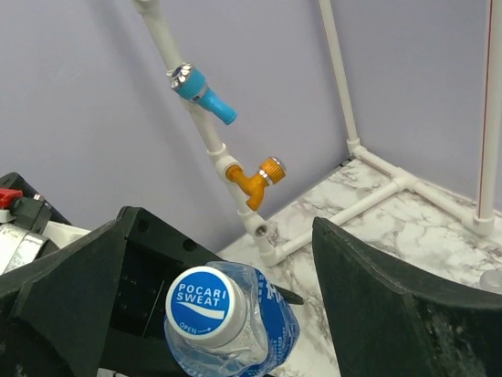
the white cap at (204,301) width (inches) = 1.3
